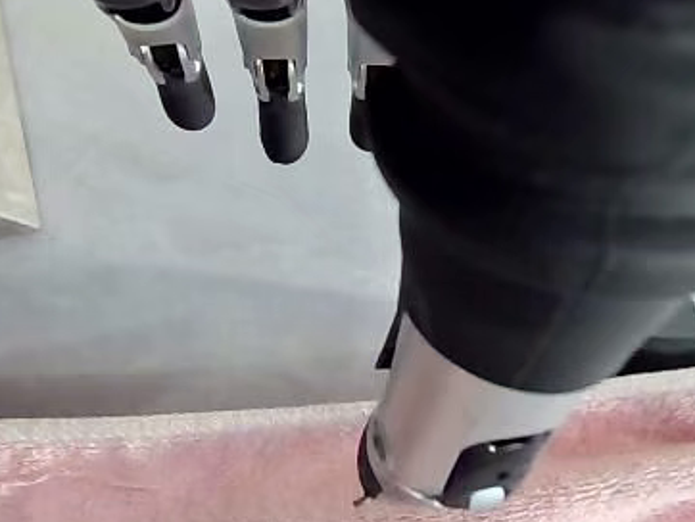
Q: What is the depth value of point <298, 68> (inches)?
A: 5.9 inches
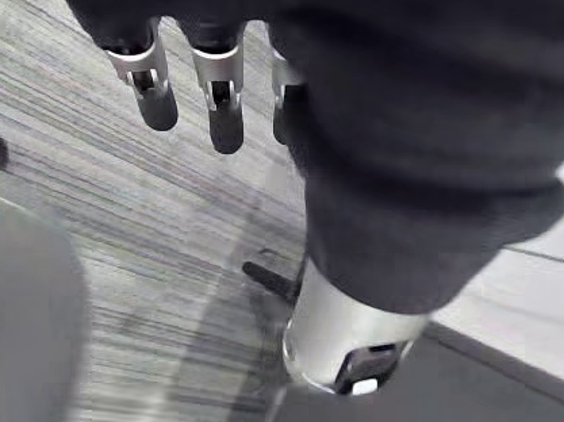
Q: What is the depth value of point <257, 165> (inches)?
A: 27.2 inches
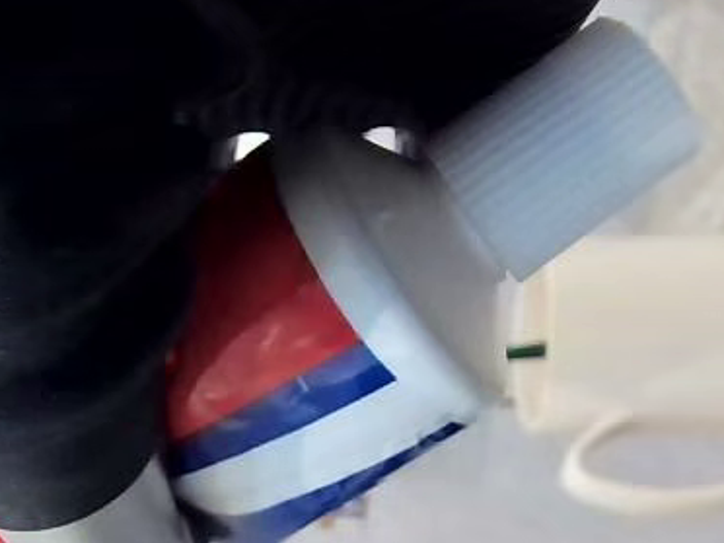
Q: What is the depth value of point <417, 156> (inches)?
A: 3.3 inches
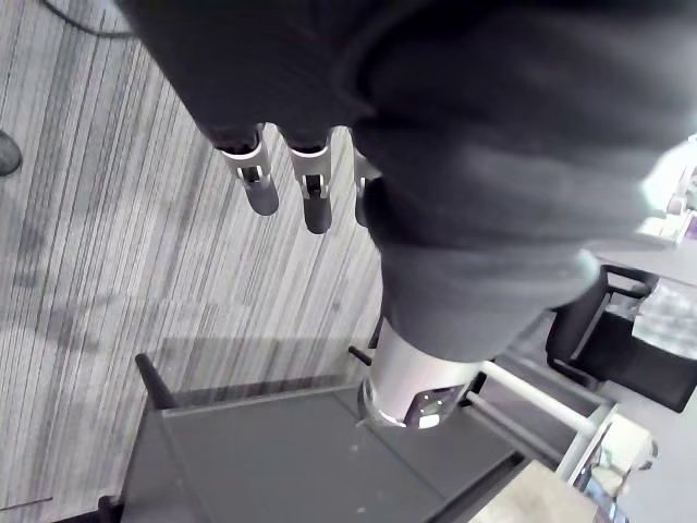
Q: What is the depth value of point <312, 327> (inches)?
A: 39.7 inches
